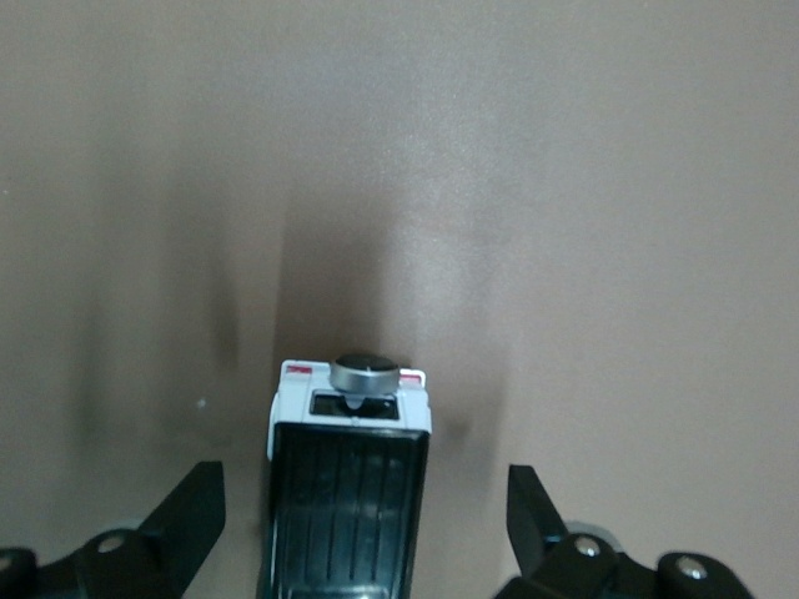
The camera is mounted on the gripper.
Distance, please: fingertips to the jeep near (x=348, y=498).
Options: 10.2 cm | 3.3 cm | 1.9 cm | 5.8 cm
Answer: 3.3 cm
